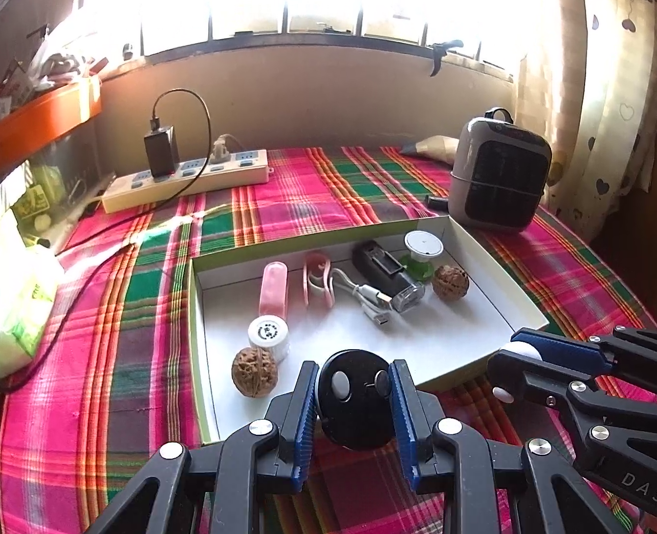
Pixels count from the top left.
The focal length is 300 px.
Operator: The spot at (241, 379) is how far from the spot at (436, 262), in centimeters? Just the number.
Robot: 20.3
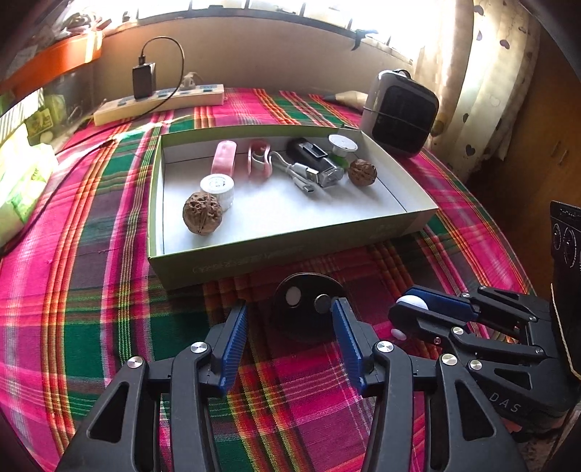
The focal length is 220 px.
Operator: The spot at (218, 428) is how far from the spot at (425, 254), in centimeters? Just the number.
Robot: 21.9
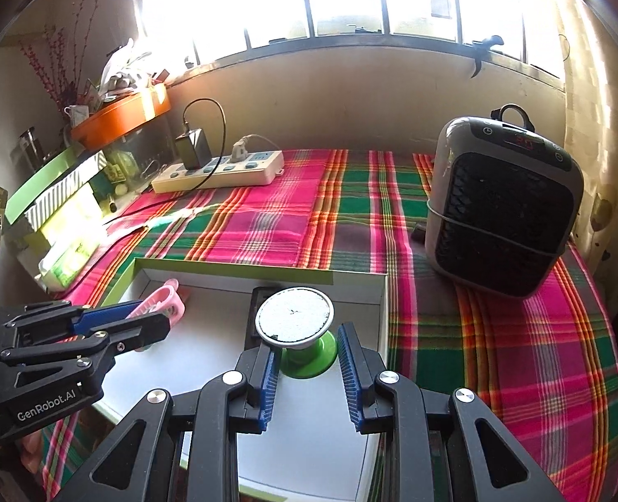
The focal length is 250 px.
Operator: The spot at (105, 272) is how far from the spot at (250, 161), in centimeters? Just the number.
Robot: 27.3
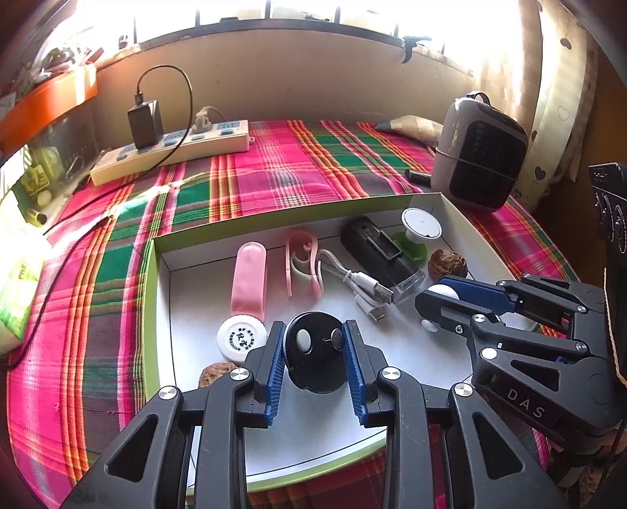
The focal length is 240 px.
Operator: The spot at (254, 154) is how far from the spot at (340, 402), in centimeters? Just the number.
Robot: 29.3
